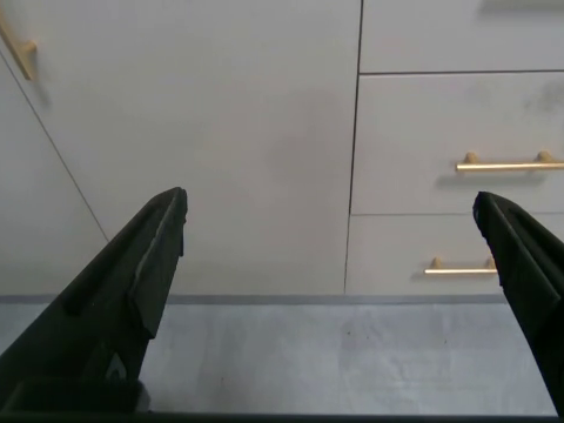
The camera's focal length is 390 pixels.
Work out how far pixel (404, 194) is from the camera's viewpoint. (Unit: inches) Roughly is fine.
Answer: 22 in.
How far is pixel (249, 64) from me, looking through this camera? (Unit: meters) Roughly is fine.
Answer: Maybe 0.43 m.
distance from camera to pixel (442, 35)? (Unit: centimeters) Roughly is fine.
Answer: Approximately 39 cm.
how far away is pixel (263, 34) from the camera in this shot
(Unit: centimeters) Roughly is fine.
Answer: The camera is 41 cm from pixel (263, 34).
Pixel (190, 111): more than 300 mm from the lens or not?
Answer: Yes.
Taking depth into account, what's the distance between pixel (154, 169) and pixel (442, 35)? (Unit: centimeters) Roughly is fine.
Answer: Roughly 40 cm in a straight line.
